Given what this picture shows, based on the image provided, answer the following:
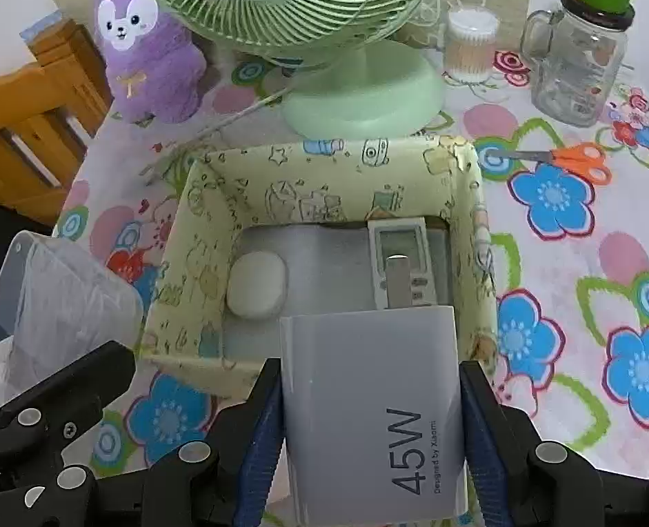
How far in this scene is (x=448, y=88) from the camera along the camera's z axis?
41.8 cm

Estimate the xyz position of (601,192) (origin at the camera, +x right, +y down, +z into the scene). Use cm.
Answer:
(25.3, -6.7, 32.7)

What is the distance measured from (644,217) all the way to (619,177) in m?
0.05

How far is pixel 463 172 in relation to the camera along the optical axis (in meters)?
0.26

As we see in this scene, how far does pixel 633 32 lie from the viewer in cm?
37.5

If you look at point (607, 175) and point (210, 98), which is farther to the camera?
point (210, 98)

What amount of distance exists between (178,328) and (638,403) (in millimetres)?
329

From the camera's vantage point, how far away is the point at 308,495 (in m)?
0.10

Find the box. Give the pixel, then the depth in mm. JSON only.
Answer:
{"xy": [472, 234], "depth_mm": 231}

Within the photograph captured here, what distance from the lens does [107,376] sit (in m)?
0.12

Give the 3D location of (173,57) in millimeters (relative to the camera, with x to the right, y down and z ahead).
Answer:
(-170, -222, 404)

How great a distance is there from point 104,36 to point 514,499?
1.726 feet

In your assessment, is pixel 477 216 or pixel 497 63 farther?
pixel 497 63

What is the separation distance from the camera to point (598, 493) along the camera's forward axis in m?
0.06

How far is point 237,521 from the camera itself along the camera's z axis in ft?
0.22

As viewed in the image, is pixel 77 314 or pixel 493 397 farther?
pixel 77 314

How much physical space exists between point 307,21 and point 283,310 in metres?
0.21

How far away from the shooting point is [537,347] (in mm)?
278
